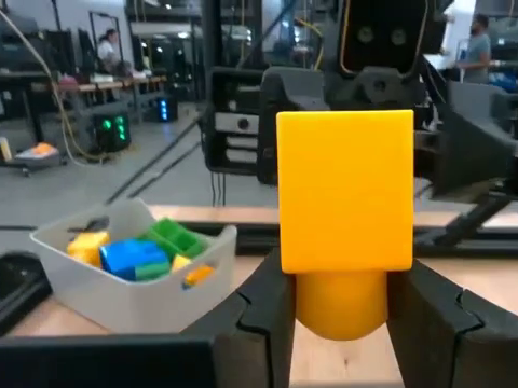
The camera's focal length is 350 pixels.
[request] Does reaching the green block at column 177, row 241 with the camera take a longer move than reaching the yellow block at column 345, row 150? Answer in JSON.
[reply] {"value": "yes"}
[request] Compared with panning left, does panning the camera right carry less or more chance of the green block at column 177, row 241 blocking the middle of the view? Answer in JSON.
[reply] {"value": "less"}
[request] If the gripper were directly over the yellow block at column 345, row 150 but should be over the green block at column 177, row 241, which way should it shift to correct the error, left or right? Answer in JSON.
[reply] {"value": "left"}
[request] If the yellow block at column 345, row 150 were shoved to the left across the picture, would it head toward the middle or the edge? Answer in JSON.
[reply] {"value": "the middle"}
